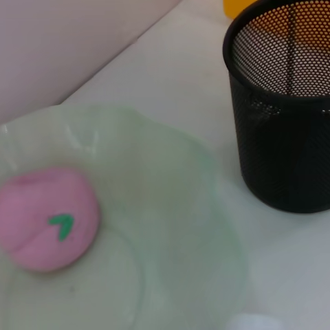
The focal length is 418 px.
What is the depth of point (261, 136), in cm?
21.9
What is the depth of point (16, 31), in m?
0.31
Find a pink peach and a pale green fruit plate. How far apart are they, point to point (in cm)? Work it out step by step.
Pink peach: pixel (44, 219), depth ≈ 24.6 cm
Pale green fruit plate: pixel (168, 206), depth ≈ 28.3 cm
Gap across the image ≈ 7.2 cm
Depth gap = 28.3 - 24.6 = 3.7 cm
Straight-line distance = sqrt(gap across the image^2 + depth gap^2) = sqrt(7.2^2 + 3.7^2) = 8.1 cm
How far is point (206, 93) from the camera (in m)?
0.34
